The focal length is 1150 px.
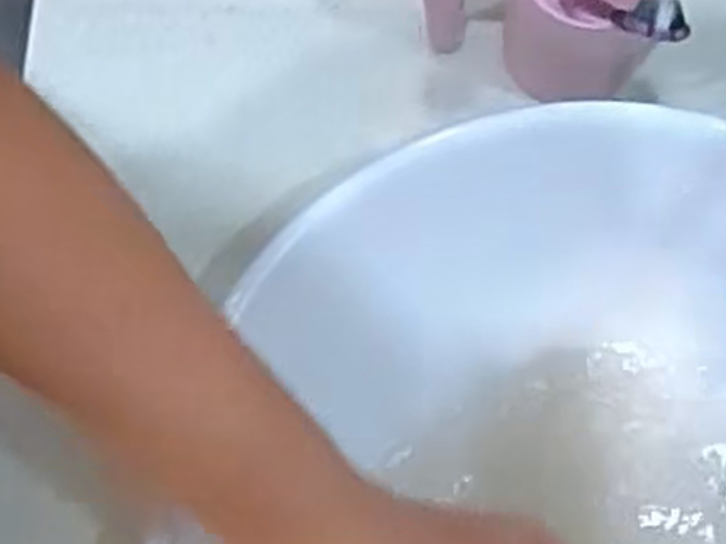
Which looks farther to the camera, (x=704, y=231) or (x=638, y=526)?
(x=638, y=526)

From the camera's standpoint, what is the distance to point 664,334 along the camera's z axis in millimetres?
550

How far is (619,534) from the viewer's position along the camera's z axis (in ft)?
1.869

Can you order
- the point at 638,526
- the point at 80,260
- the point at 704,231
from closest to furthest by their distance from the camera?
1. the point at 80,260
2. the point at 704,231
3. the point at 638,526

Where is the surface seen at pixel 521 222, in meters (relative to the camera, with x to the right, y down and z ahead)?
(0.073, -0.023, 0.525)

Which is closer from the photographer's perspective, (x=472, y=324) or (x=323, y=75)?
(x=472, y=324)

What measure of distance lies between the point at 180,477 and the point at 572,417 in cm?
25.0

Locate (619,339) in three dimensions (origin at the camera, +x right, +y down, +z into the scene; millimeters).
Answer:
(126, 33, 556)

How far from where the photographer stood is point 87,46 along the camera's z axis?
607 mm

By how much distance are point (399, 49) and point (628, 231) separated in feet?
0.532

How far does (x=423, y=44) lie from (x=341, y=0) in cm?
4.9

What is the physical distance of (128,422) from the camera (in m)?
0.380

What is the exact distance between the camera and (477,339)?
0.546m

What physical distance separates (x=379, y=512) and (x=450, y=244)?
0.552 ft

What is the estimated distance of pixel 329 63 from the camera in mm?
602

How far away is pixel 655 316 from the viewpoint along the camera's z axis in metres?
0.543

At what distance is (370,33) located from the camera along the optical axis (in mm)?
605

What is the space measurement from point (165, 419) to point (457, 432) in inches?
8.63

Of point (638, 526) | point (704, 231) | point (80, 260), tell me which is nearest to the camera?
point (80, 260)

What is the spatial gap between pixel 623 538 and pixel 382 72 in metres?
0.267

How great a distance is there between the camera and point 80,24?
2.002ft

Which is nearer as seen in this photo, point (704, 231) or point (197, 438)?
point (197, 438)

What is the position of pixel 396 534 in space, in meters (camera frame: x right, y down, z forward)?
(0.012, 0.089, 0.393)
